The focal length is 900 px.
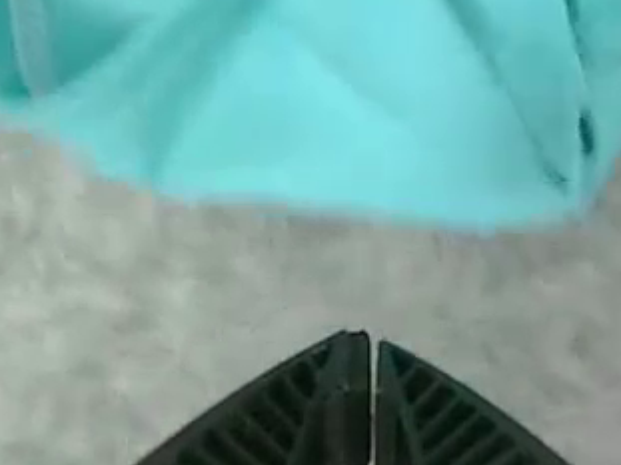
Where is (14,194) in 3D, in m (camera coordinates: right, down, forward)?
(-0.063, -0.008, 0.206)

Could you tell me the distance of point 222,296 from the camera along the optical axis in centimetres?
20.9

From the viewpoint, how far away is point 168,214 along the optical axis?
20.5cm

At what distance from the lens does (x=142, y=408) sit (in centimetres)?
21.9

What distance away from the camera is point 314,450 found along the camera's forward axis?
0.374 feet

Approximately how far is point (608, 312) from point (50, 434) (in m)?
0.13

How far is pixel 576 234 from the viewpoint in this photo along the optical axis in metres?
0.20

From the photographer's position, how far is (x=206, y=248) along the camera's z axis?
206mm

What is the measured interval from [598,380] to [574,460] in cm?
2.2

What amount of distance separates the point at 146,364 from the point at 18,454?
0.04 m

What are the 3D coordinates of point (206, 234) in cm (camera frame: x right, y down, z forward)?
(-2.3, 0.0, 20.5)

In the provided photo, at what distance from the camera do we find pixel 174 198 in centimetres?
20.4

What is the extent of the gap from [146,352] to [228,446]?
11.1cm

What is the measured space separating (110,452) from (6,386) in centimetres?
2.8

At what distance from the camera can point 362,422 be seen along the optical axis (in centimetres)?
12.5

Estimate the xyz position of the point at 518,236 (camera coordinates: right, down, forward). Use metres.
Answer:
(0.047, 0.001, 0.200)

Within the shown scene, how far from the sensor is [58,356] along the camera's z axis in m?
0.22

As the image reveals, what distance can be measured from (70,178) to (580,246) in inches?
4.46
